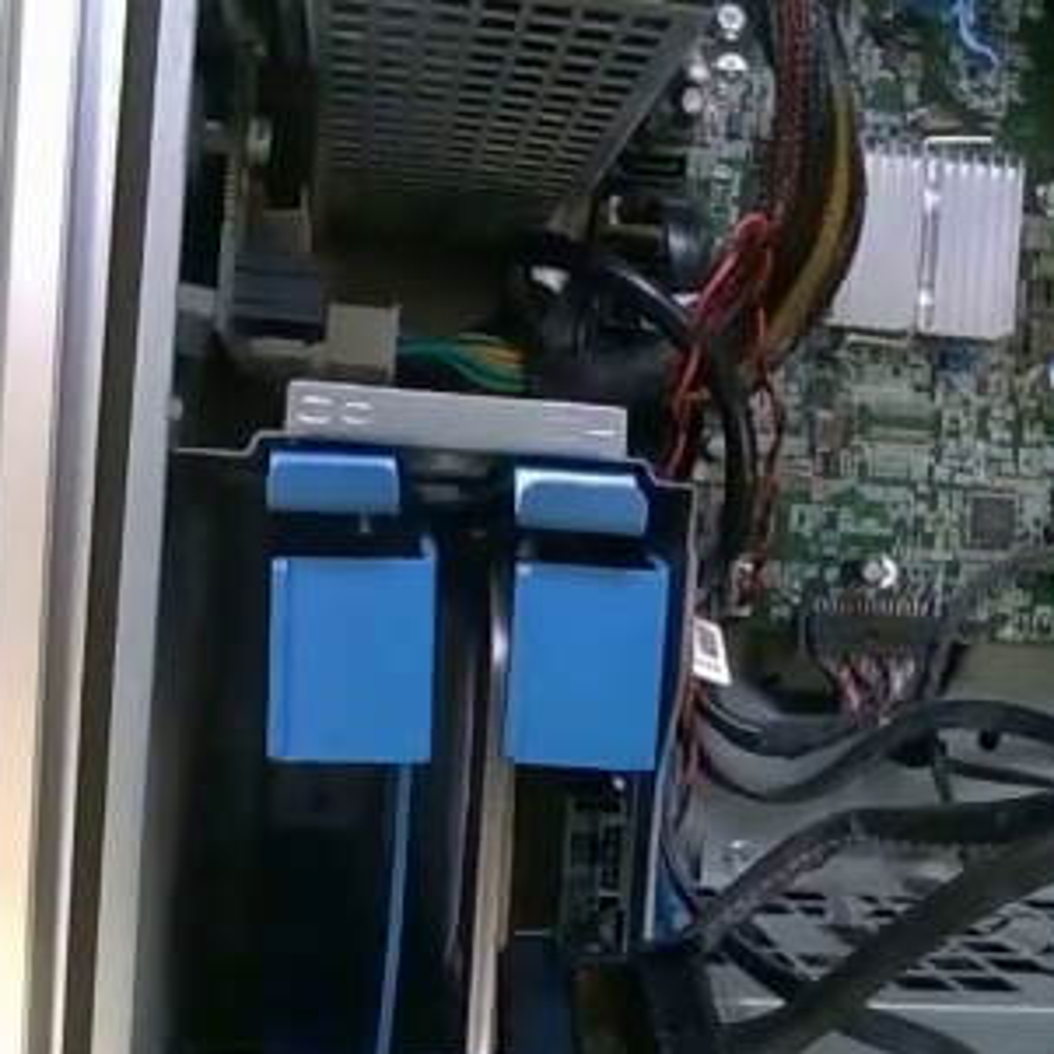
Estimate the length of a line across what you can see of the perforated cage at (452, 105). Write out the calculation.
Real span ≈ 5.0 cm
Endpoints: (318, 92), (635, 123)
Span in the image = sqrt((635 - 318)^2 + (123 - 92)^2) = 319 px
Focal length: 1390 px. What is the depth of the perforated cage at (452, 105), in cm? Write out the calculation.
Distance = focal length * real span / span in the image = 1390 * 5.0 / 319 = 21.8 cm
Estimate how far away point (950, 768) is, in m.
0.338
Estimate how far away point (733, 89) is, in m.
0.318
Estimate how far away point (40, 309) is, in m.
0.319
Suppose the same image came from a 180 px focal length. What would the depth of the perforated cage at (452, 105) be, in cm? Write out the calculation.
Distance = focal length * real span / span in the image = 180 * 5.0 / 319 = 2.8 cm
